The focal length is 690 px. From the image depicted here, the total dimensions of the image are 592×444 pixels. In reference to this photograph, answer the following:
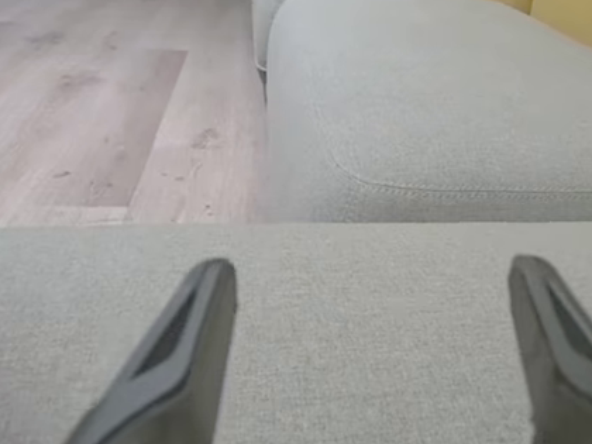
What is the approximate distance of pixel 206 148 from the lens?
1.540 meters

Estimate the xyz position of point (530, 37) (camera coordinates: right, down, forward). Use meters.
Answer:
(0.383, -0.302, 1.089)

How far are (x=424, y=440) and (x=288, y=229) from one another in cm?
21.2

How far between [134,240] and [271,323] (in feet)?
0.417

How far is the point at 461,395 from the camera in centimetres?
28.0

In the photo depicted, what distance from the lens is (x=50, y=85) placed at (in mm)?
1889

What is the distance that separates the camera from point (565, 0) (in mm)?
1390

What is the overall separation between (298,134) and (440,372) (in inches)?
21.35

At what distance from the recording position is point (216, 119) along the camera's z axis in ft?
5.630

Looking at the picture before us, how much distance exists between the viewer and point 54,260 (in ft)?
1.279

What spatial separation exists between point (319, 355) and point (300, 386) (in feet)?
0.076

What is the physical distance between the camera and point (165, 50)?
229.9 centimetres

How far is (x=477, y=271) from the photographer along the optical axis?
0.380 metres

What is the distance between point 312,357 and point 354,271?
0.277 feet

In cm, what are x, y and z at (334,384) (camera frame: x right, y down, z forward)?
(1.7, 6.8, 28.7)

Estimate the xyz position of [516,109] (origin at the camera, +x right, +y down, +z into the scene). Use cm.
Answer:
(23.7, -12.1, 72.0)

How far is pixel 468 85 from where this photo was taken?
2.569 feet
